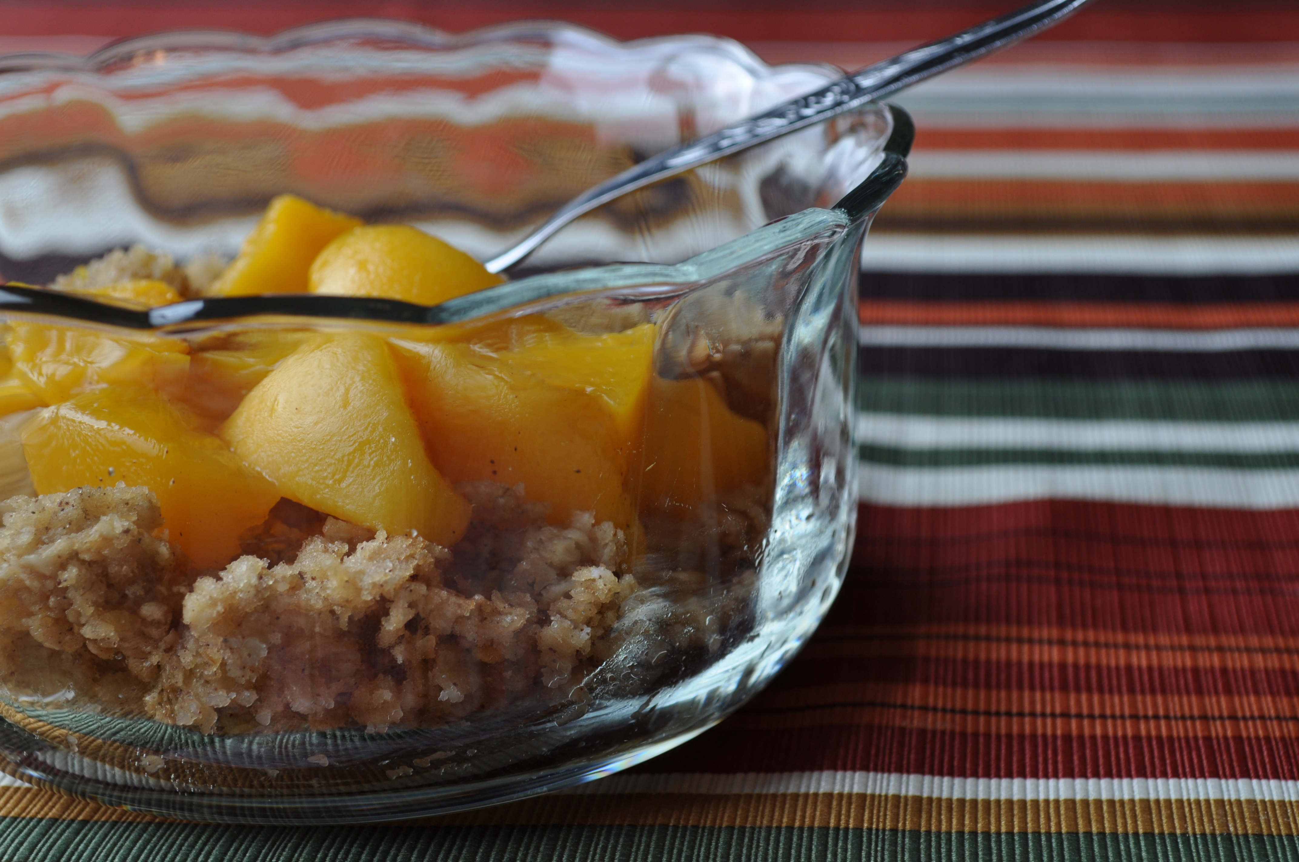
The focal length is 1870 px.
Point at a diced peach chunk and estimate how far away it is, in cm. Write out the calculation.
Location: (152, 462)
Endpoints: (38, 413), (264, 519)
Size in pixels = √((264 − 38)² + (519 − 413)²) = 250 px
Real size ≈ 2.5 cm
Distance = focal length × real size ÷ size in pixels = 1870 × 2.5 ÷ 250 = 18.7 cm
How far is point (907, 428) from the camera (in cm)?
27.7
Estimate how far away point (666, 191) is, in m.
0.278
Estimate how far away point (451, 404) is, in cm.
18.8
